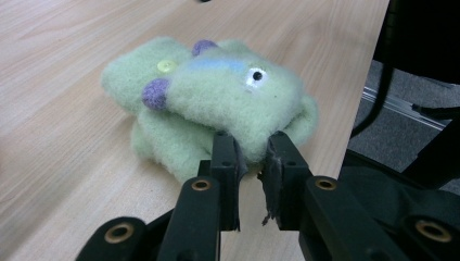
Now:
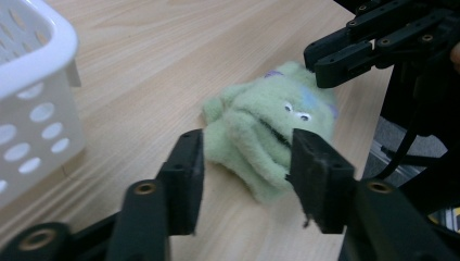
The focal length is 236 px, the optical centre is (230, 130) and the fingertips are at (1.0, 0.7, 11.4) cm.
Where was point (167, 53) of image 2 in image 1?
[102, 49]
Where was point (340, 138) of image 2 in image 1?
[318, 100]
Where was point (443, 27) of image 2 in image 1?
out of view
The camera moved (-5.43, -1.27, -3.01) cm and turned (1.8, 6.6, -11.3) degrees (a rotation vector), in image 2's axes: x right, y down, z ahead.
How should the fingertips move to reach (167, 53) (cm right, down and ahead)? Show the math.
In image 1: (102, 49)
Lens distortion: small
With the camera's turn undone = (102, 49) rotated by (-1.8, -6.6, 11.3) degrees = (86, 24)
Shift in x = 86 - 167 = -81 px
Pixels from centre = 86 - 230 = -144 px
Depth = (focal length * move right - pixels from centre * move ahead) / shift = (236 * (-5.43) - (-144) * (-3.01)) / (-81) = (-1281.48 - 433.44) / (-81) = -1714.92 / (-81) = 21.2 cm
Right of the camera = (x - centre x) * depth / focal length = (167 - 230) * 21.2 / 236 = -5.7 cm
Down from the camera = (y - centre y) * depth / focal length = (53 - 130) * 21.2 / 236 = -6.9 cm
Offset = (right, down, depth) - fingertips = (-5.7, -6.9, 21.2) - (1.0, 0.7, 11.4) = (-6.7, -7.6, 9.8) cm
Would the fingertips close on that exact spot? no
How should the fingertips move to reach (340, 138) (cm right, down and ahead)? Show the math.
In image 1: (318, 100)
Lens distortion: small
With the camera's turn undone = (318, 100) rotated by (-1.8, -6.6, 11.3) degrees = (291, 123)
Shift in x = 291 - 340 = -49 px
Pixels from centre = 291 - 230 = 61 px
Depth = (focal length * move right - pixels from centre * move ahead) / shift = (236 * (-5.43) - 61 * (-3.01)) / (-49) = (-1281.48 - (-183.61)) / (-49) = -1097.87 / (-49) = 22.4 cm
Right of the camera = (x - centre x) * depth / focal length = (340 - 230) * 22.4 / 236 = 10.4 cm
Down from the camera = (y - centre y) * depth / focal length = (138 - 130) * 22.4 / 236 = 0.8 cm
Offset = (right, down, depth) - fingertips = (10.4, 0.8, 22.4) - (1.0, 0.7, 11.4) = (9.4, 0.1, 11.0) cm
Would the fingertips close on that exact spot? no
